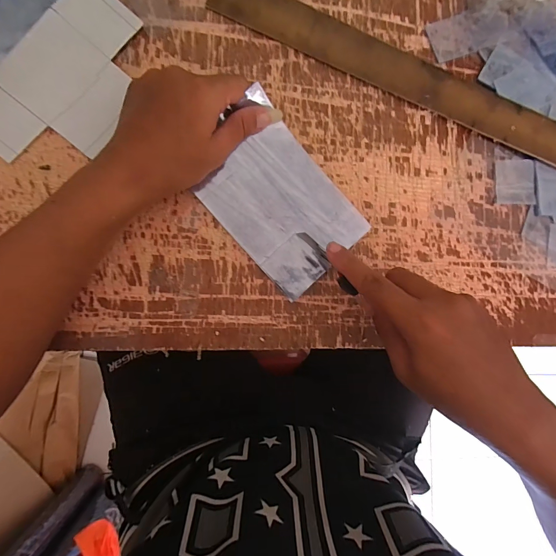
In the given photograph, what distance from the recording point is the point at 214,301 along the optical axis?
308 mm

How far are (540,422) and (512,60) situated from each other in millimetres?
364

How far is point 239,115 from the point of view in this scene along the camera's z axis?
0.278 m

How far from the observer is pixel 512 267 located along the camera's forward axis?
1.113 ft

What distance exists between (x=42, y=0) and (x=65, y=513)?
113.0 centimetres

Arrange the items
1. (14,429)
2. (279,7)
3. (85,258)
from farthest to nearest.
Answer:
1. (14,429)
2. (279,7)
3. (85,258)

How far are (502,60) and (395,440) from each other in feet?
1.656

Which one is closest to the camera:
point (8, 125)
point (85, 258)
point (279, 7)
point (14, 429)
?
point (85, 258)

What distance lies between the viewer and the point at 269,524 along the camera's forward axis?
0.260 m

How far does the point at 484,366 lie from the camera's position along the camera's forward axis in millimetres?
221

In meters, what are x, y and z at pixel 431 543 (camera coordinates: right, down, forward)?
(0.121, 0.208, 0.258)

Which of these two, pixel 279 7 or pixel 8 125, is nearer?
pixel 8 125

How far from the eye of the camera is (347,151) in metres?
0.326

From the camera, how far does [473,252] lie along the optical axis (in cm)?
33.5

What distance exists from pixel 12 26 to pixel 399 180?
14.62 inches

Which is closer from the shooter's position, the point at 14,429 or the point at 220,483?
the point at 220,483

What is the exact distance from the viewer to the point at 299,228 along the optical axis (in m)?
0.313

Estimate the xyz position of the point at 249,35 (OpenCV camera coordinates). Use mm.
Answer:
(-27, -238, 322)

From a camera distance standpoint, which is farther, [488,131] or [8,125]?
[488,131]

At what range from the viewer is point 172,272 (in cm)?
30.5

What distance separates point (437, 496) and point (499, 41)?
1385 mm

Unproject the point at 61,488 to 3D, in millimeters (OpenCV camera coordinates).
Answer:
(-619, 603, 1010)

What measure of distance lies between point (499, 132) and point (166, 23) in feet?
1.160
